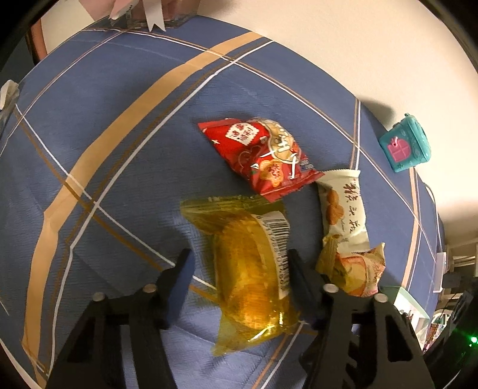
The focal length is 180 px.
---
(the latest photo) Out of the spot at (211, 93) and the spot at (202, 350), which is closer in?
the spot at (202, 350)
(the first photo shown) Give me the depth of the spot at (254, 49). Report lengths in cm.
20.7 cm
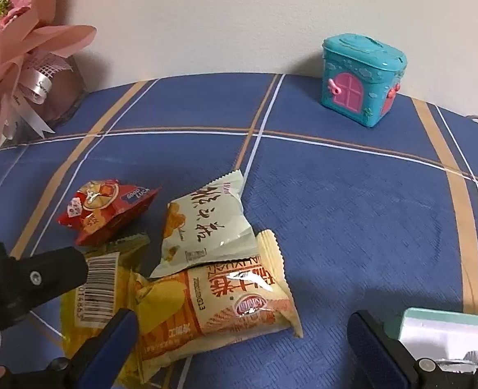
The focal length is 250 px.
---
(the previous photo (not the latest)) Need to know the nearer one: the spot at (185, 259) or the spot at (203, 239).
the spot at (185, 259)
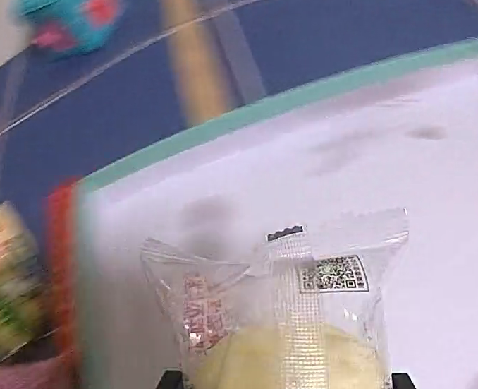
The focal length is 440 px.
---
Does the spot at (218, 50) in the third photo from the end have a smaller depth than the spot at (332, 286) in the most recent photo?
no
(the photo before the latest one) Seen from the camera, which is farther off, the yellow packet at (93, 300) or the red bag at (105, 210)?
the red bag
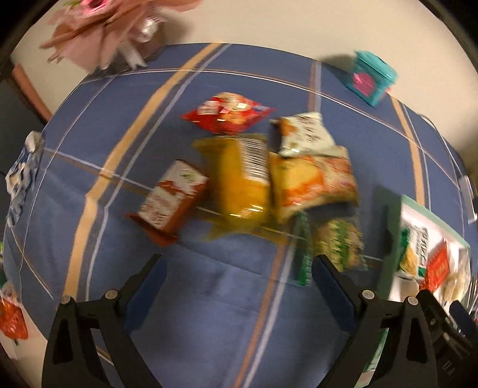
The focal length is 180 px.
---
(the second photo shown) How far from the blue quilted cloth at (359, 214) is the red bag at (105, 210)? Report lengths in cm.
18.7 cm
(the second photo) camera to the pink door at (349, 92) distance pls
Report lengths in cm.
23.3 cm
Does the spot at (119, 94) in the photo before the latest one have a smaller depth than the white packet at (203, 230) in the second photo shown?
no
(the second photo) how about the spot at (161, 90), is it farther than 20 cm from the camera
yes
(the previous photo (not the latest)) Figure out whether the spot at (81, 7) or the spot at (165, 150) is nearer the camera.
the spot at (165, 150)
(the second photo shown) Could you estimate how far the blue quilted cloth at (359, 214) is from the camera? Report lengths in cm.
17.5 cm
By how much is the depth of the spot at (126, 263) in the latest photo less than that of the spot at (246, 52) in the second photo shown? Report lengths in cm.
17.3 cm
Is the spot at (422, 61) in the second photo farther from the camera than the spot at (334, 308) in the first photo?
yes
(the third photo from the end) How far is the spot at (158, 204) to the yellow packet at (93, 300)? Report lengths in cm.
10.3 cm
